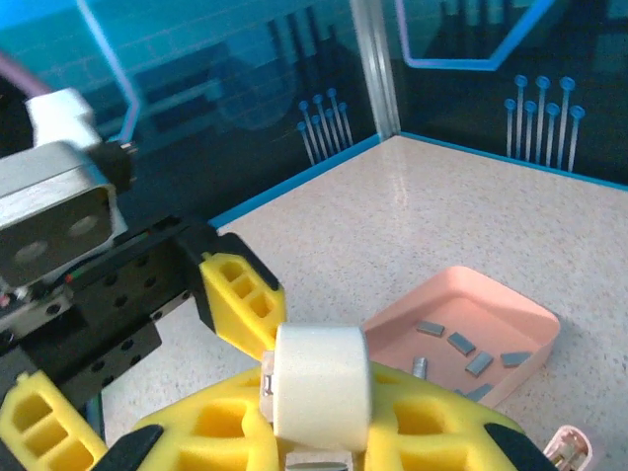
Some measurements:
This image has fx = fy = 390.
The surface at (x=156, y=98) sits 68.7 cm from the camera.
As the crow flies, the surface at (x=473, y=78) to the surface at (x=41, y=118) is 70.5 cm.
Of the two, the surface at (x=138, y=349) and the surface at (x=611, y=404), the farther is the surface at (x=611, y=404).
The camera is separated from the surface at (x=608, y=256) by 43.3 cm.
